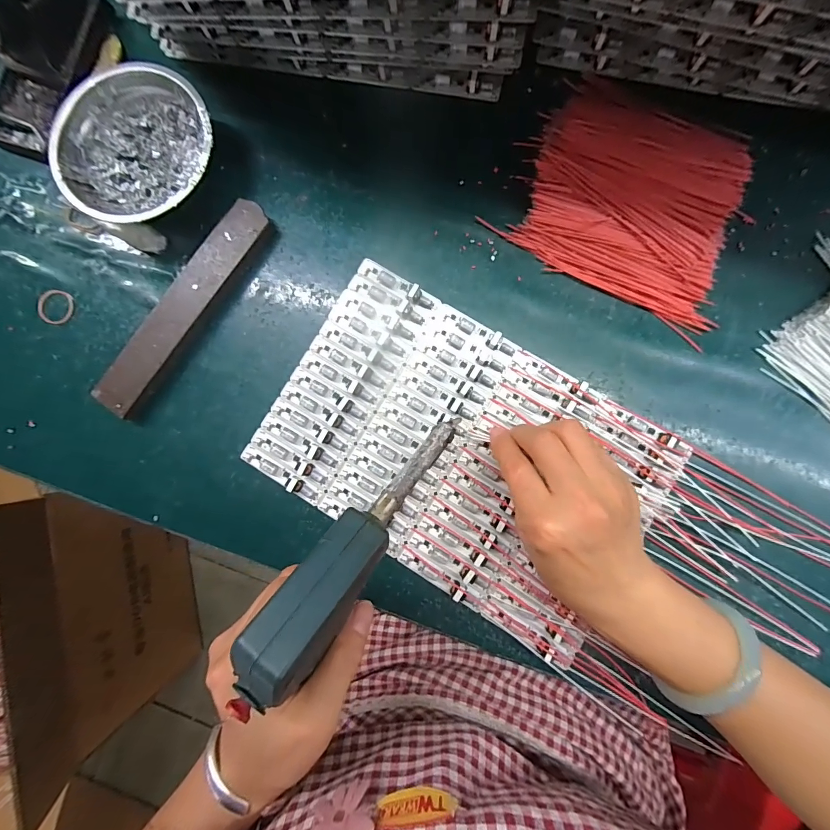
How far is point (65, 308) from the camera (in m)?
0.33
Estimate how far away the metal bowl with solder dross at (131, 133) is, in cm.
31.5
